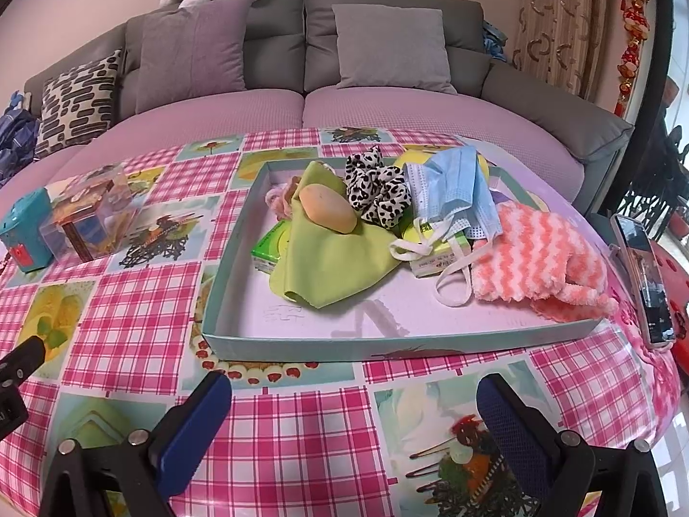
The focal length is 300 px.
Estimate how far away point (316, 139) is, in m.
0.434
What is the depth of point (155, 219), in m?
0.284
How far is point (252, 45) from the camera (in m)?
0.751
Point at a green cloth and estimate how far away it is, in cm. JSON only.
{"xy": [326, 266], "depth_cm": 19.9}
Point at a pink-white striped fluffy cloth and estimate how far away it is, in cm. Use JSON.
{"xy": [540, 259], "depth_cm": 18.1}
